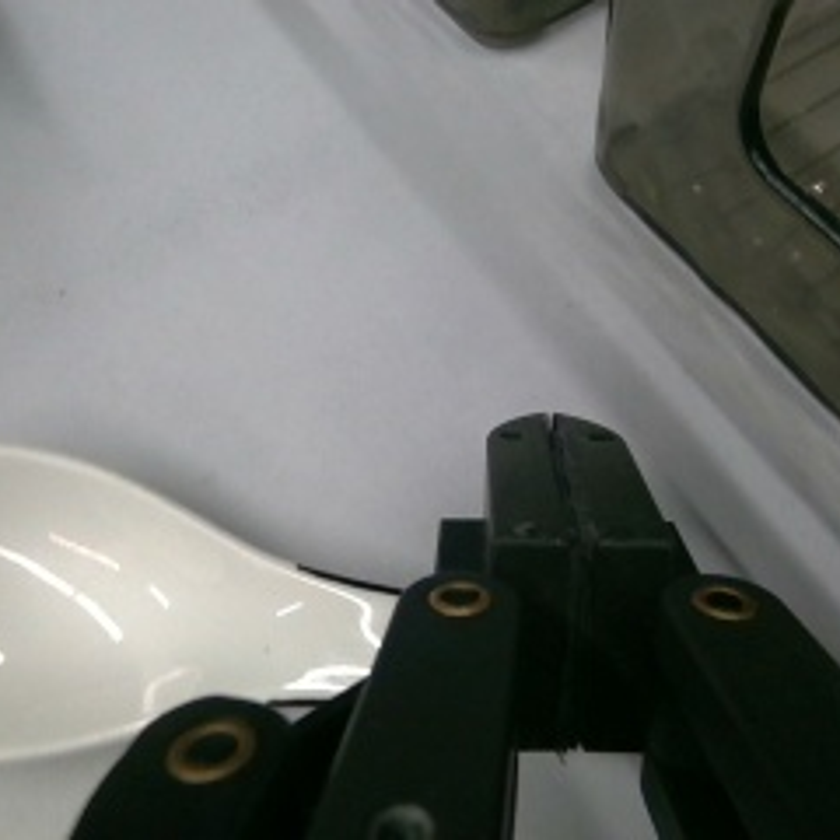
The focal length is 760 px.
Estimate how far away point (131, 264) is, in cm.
14.5
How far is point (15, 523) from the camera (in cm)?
9.7
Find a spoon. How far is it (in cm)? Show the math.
Location: (5, 603)
Edges: (75, 463), (75, 747)
Size in pixels = 747 - 463 = 284 px
True size ~ 3.4 cm
Distance from the camera = focal length * true size / size in pixels = 760 * 3.4 / 284 = 9.1 cm
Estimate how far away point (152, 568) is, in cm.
9.7
